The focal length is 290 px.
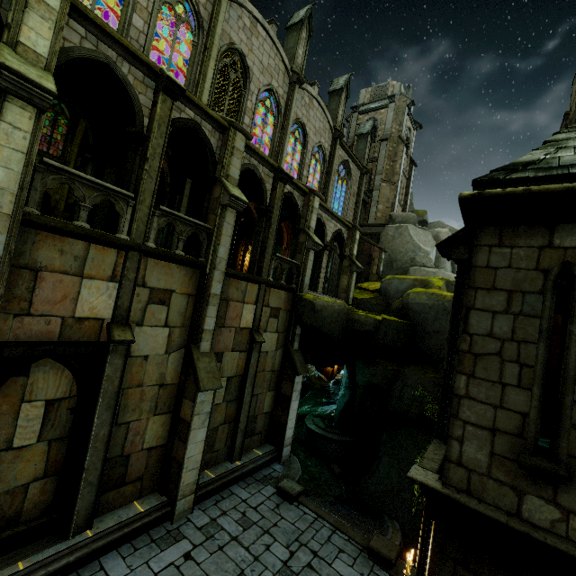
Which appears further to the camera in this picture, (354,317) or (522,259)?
(354,317)

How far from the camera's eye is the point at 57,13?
21.4 feet

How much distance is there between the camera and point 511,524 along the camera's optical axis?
3.54 metres

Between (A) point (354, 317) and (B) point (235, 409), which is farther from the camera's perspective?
(A) point (354, 317)

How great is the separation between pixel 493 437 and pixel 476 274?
2.25 m

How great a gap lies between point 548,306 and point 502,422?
1635 millimetres

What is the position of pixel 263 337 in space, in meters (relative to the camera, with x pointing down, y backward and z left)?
(2.36, -13.88, 1.19)

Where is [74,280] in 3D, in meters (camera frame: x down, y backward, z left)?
(-0.20, -7.51, 5.58)

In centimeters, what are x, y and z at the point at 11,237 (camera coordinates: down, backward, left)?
(-110, -621, 597)

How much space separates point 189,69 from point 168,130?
20.5ft

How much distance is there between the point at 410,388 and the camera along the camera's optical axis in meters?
15.5

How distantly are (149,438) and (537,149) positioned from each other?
40.6 ft

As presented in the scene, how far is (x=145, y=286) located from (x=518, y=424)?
30.6 ft

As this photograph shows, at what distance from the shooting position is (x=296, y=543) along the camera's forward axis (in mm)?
9641

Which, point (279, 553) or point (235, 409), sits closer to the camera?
point (279, 553)

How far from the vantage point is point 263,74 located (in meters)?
16.4

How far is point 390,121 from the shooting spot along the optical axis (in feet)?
100

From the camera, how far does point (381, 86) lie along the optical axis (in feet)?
107

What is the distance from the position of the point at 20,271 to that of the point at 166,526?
8.90 meters

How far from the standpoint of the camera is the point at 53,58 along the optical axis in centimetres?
668

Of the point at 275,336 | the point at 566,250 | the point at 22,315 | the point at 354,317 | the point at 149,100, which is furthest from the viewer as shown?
the point at 354,317

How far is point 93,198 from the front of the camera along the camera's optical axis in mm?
7641

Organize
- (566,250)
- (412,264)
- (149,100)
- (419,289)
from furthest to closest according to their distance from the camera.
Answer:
1. (412,264)
2. (419,289)
3. (149,100)
4. (566,250)
